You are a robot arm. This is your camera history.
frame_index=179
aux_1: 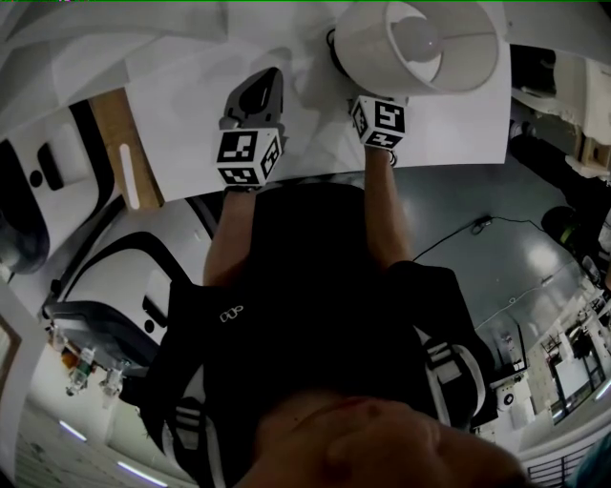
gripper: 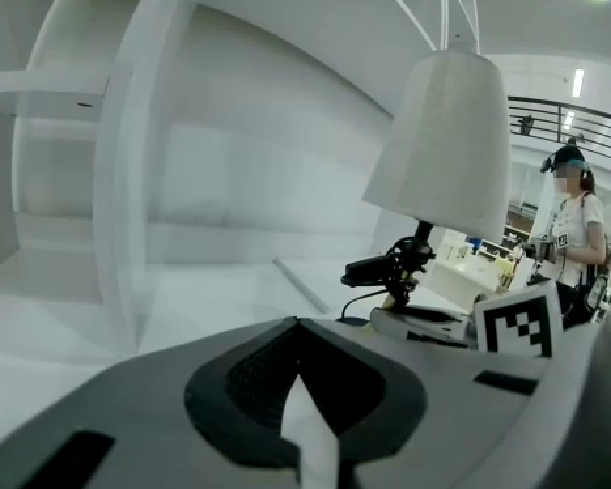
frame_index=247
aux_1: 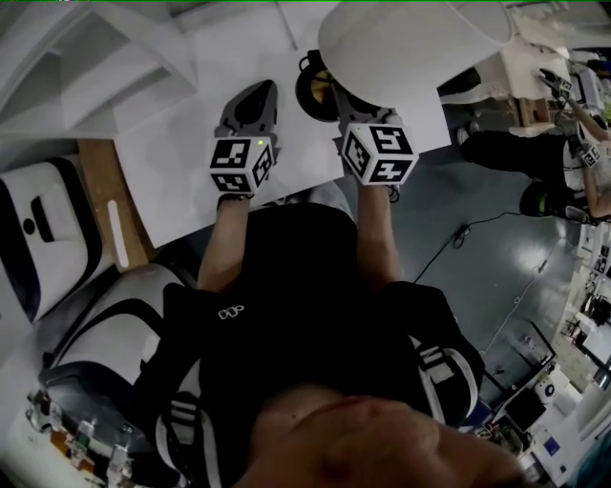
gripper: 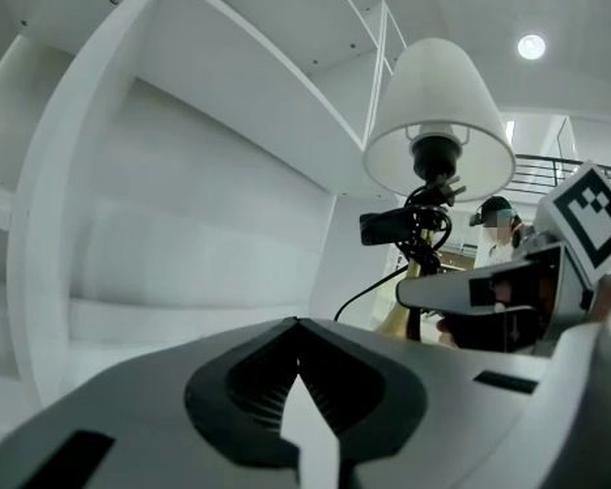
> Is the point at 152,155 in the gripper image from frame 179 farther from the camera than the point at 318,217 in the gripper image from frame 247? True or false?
False.
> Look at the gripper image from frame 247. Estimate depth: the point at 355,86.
~0.383 meters.
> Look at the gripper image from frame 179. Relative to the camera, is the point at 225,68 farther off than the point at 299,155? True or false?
False.
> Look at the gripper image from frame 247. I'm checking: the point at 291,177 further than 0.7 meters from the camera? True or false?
False.
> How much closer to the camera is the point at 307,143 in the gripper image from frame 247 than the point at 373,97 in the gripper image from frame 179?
0.077 meters.
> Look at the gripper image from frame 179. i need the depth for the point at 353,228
~0.652 meters.
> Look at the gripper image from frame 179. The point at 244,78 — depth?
~0.303 meters.
